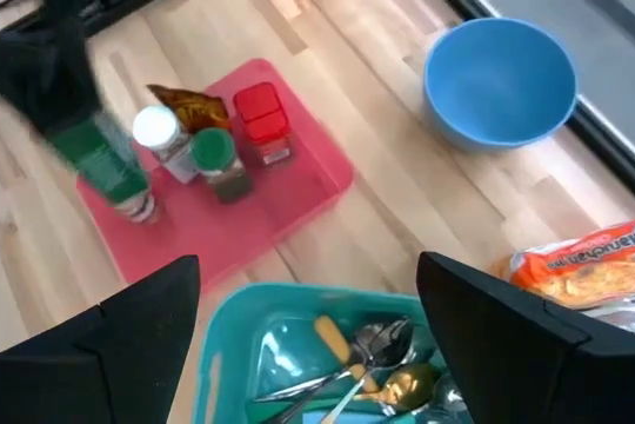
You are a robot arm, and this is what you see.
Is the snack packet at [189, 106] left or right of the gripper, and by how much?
Left by 10.2 cm.
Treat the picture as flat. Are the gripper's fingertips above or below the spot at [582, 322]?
Above.
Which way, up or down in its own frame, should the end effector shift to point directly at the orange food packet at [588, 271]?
Down.
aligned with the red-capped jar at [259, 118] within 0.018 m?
No.
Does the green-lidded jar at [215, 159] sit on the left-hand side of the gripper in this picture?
Yes.
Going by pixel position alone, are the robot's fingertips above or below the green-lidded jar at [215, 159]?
Below.
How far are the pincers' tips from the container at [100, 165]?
About 17.9 cm.
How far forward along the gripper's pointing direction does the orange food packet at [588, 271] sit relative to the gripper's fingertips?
About 17.6 cm.
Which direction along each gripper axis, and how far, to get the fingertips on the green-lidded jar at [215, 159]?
Left by 7.2 cm; down by 2.6 cm; forward by 25.4 cm.
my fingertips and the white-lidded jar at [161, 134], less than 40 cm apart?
Yes.
